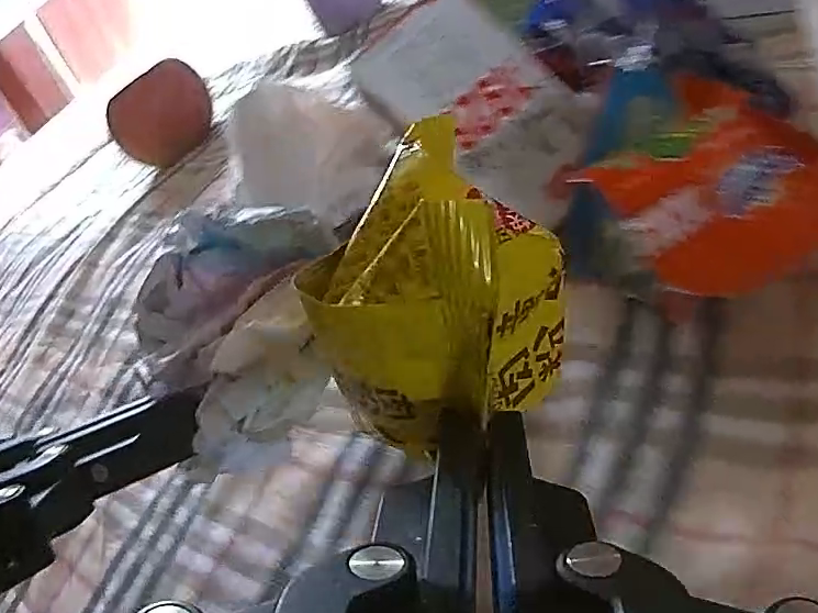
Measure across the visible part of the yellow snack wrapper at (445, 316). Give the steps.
Actual span ≈ 4.9 cm
Edges: (362, 219), (524, 408)
Apparent span = √((524 − 362)² + (408 − 219)²) = 249 px
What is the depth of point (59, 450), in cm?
15.0
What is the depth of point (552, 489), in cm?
9.7
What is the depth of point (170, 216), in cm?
40.0
